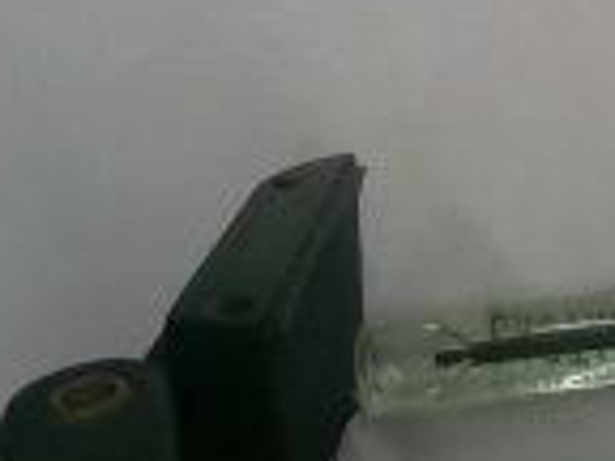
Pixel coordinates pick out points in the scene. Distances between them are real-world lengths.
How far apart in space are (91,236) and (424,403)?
0.050 m

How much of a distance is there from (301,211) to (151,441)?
2.7cm

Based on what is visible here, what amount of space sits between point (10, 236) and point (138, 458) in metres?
0.070

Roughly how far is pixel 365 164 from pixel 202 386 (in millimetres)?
53

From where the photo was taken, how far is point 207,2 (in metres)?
0.128

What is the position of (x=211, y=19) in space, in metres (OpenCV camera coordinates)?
(-0.012, -0.028, 0.127)

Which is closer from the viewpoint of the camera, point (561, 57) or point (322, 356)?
point (322, 356)

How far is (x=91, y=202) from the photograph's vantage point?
0.410 ft

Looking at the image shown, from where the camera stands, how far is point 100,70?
12.9 centimetres

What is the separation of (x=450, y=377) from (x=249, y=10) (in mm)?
59

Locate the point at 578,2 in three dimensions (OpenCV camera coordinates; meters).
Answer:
(0.035, -0.030, 0.115)

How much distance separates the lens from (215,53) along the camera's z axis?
0.126 m

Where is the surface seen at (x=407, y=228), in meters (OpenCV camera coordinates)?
(0.013, 0.000, 0.114)

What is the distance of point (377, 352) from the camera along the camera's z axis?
0.093m

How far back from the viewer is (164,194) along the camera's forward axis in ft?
0.403

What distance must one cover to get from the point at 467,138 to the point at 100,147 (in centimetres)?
4.7

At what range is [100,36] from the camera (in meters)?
0.130

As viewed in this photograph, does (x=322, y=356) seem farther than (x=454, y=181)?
No

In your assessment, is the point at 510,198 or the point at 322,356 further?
the point at 510,198

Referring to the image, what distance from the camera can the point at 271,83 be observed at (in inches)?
4.84

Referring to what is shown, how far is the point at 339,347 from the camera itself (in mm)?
87
